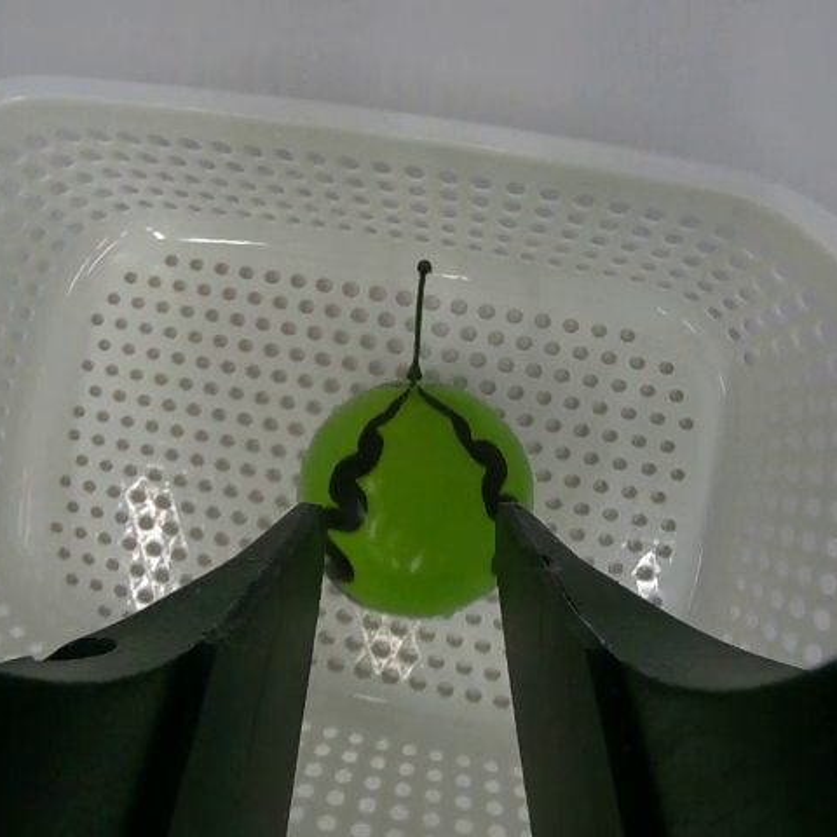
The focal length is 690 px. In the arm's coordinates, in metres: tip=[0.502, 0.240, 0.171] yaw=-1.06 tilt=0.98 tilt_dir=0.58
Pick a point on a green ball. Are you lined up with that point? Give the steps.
Green ball: pixel (412, 469)
Spot straight below the gripper: (427, 512)
Error right in the image ≈ -0.005 m
Error up in the image ≈ 0.012 m
Image right, in the arm's axes = (cos(yaw), sin(yaw)) = (cos(-1.06), sin(-1.06)) = (0.489, -0.872)
Image up, in the arm's axes = (-sin(yaw), cos(yaw)) = (0.872, 0.489)
Move = error right × image right + error up × image up = -0.005 × (0.489, -0.872) + 0.012 × (0.872, 0.489) = (0.008, 0.010) m
Target = tip + move = (0.502, 0.240) + (0.008, 0.010) = (0.510, 0.250) m
Distance to move = √(0.008² + 0.010²) = 0.013 m
Lined up (within 0.02 m)? 0.013 < 0.02, so yes
